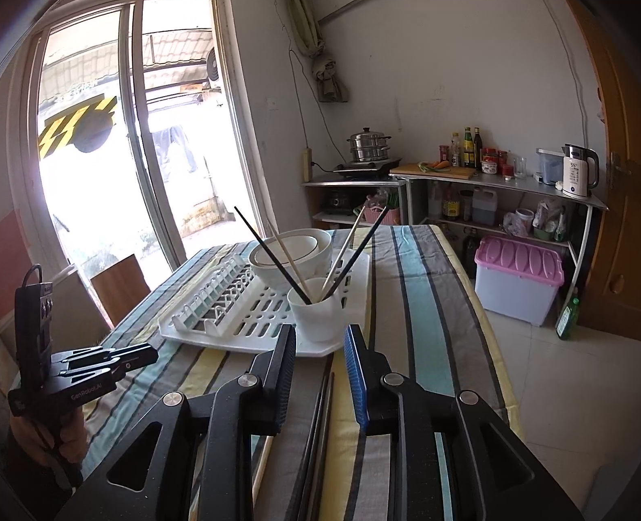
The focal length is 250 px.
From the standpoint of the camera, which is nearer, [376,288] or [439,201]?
[376,288]

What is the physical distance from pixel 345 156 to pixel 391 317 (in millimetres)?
1770

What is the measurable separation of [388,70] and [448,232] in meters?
1.214

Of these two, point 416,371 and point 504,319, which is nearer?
point 416,371

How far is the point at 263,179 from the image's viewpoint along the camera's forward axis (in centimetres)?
148.5

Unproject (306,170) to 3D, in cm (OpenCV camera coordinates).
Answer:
(-9.1, -61.6, 162.9)

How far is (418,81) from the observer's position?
1.250 meters

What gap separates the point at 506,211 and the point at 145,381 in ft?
5.880

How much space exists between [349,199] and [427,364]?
1.496 meters

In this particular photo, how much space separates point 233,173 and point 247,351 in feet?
5.008

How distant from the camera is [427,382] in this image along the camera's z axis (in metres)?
0.241

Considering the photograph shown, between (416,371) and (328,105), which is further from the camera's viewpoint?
(328,105)

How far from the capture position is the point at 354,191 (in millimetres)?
1651

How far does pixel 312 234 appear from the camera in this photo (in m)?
0.485

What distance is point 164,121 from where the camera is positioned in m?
2.301

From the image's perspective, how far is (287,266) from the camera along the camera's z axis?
38.7 cm

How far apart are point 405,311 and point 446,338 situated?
83 millimetres

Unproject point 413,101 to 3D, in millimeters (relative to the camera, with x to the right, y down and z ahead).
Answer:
(623, -1075, 1352)

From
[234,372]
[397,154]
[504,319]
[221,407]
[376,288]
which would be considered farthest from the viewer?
[397,154]

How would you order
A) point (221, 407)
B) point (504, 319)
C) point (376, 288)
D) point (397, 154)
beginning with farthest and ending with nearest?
point (397, 154) > point (504, 319) > point (376, 288) > point (221, 407)

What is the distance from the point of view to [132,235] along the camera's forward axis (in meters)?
1.069

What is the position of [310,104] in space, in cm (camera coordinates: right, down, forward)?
(-7.1, -112.4, 154.1)

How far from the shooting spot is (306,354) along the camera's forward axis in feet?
0.973
